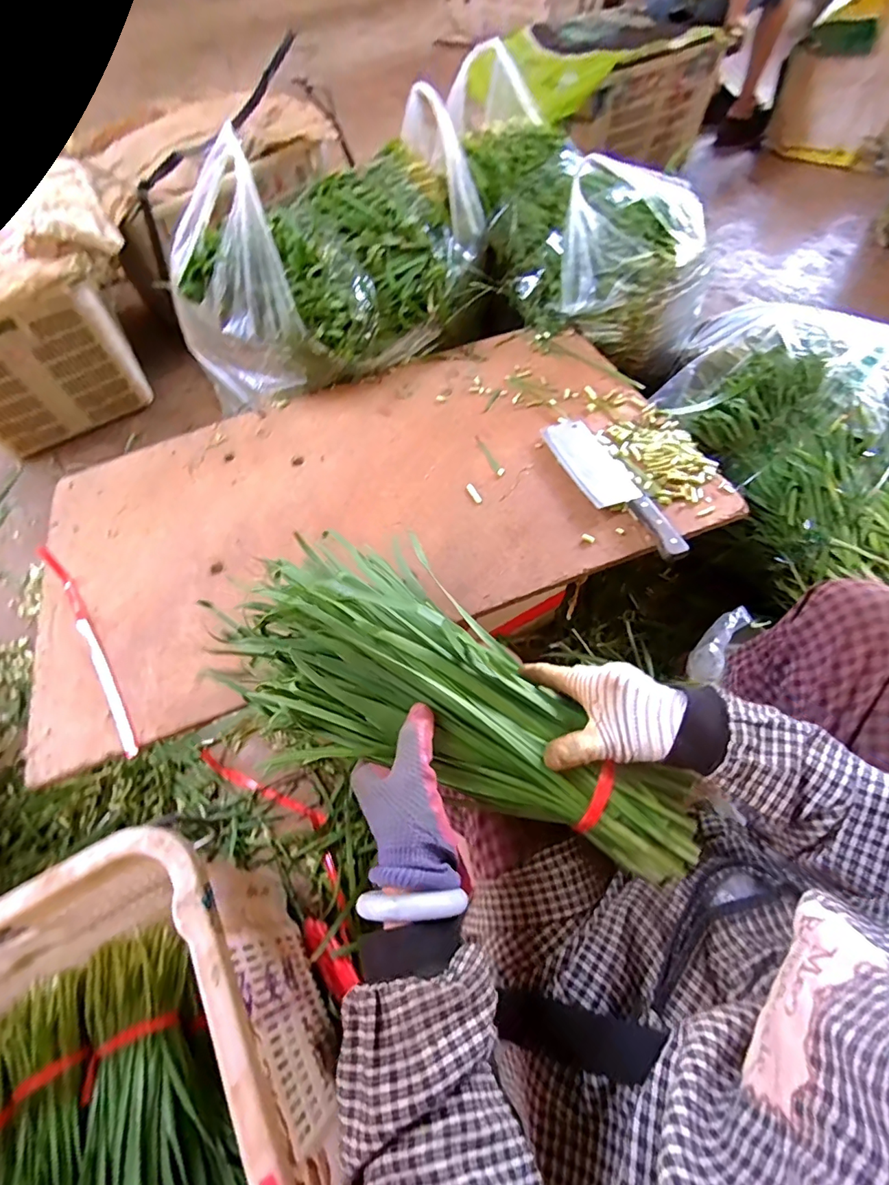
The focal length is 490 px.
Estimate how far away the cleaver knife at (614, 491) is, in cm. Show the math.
Edges: (554, 424), (674, 557)
Physical span across the line of sight: about 23.5 cm
Apparent span = sqrt((674 - 554)^2 + (557 - 424)^2) = 179 px
Depth = focal length * physical span / apparent span = 490 * 23.5 / 179 = 64.3 cm
